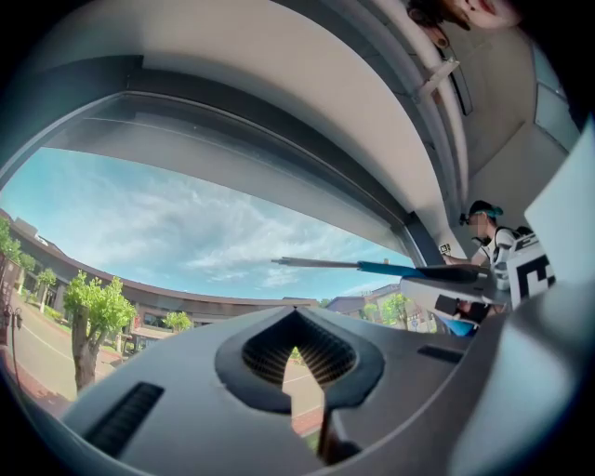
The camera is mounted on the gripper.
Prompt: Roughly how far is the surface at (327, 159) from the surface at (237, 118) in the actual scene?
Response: 33.4 cm.

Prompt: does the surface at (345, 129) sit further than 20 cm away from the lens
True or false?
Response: True.

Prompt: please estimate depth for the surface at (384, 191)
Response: 66.1 cm.

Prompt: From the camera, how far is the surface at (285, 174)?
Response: 55.6 cm.

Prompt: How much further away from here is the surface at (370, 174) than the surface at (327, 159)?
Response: 10.6 cm.

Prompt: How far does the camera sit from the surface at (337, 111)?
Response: 35.7 cm.

